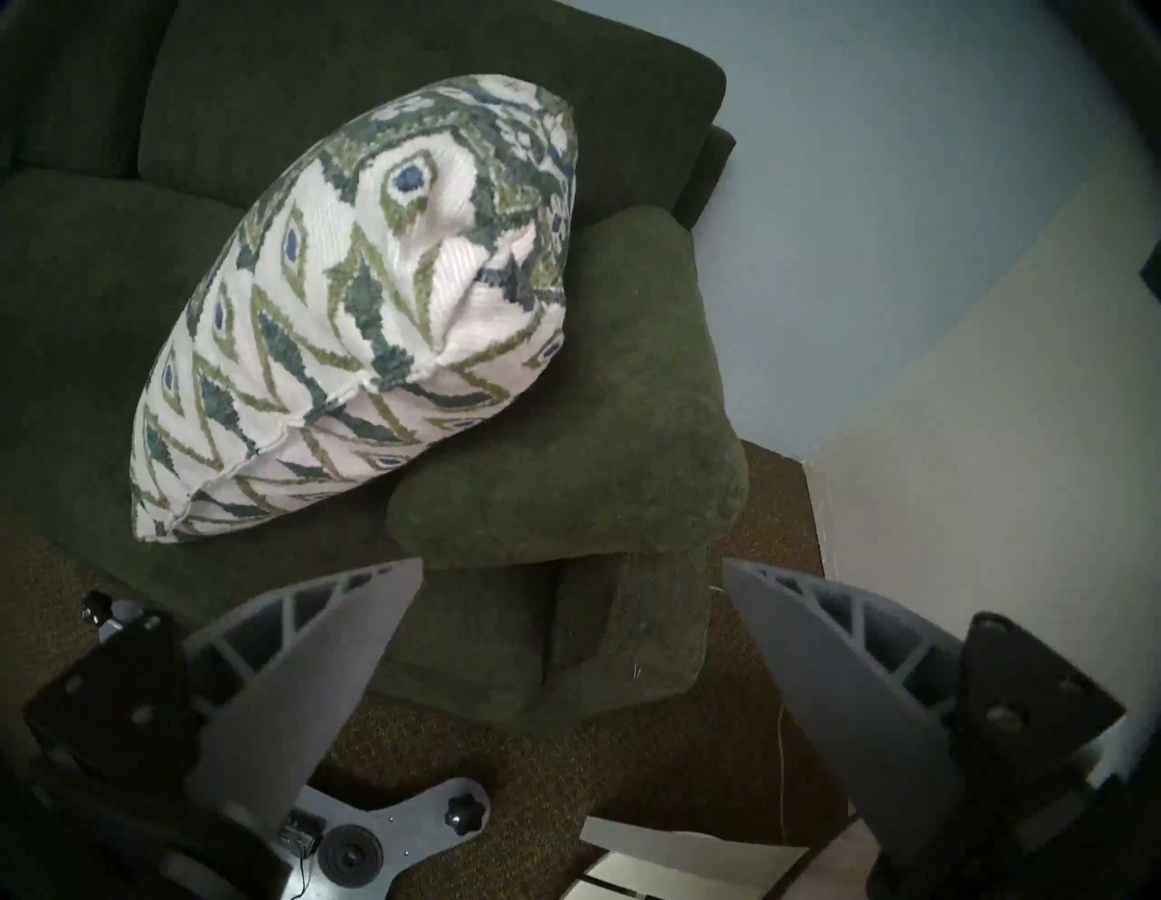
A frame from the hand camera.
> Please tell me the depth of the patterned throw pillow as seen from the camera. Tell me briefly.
From where the picture was taken, the patterned throw pillow is about 0.180 m away.
